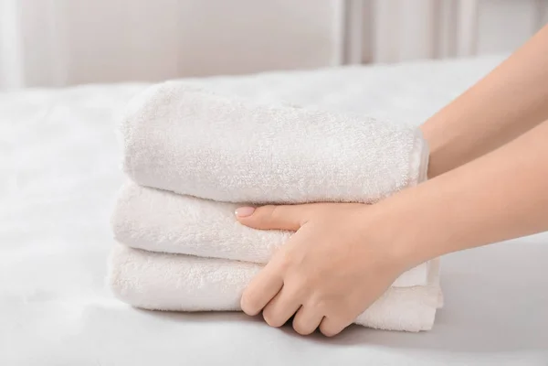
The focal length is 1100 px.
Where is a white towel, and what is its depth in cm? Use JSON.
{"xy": [235, 277], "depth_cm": 91.3}
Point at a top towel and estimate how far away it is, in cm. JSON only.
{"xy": [263, 150], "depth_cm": 91.0}
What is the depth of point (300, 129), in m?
0.931
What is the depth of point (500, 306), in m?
0.957
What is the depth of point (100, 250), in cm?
105.8
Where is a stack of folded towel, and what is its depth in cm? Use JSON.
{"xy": [236, 172], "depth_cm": 90.5}
